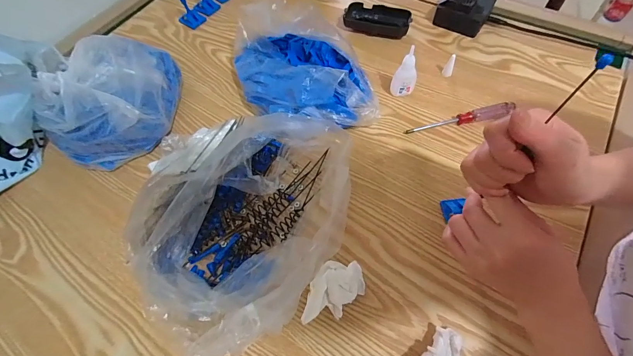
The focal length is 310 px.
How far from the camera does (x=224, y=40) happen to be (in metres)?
0.550

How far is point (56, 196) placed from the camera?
413mm

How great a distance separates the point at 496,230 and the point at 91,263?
0.436 metres

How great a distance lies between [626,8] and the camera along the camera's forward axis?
1.717m

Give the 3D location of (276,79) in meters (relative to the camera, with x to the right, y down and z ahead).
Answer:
(-0.056, -0.137, 0.433)

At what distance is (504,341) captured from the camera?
1.007ft

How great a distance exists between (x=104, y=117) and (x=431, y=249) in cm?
41.3

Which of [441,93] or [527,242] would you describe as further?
[441,93]

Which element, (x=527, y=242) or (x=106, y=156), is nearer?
(x=527, y=242)

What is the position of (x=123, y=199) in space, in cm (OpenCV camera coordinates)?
(-25.4, 2.8, 40.9)

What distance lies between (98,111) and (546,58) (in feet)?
2.098

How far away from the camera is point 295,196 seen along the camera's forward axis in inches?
15.48

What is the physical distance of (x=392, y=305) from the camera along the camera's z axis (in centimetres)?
32.8

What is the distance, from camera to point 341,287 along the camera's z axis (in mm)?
321

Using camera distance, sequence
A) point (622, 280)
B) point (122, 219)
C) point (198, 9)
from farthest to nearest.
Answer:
point (198, 9) → point (122, 219) → point (622, 280)

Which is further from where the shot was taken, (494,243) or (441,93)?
(441,93)

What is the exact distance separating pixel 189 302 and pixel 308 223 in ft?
0.489

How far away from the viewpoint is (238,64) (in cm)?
46.2

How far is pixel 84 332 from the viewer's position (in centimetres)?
33.4

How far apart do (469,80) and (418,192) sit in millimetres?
216

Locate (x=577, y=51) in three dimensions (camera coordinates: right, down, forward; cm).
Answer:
(41.5, -20.1, 49.4)

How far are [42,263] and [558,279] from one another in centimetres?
53.8

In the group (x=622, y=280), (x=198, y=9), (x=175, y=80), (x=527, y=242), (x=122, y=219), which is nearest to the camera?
(x=527, y=242)
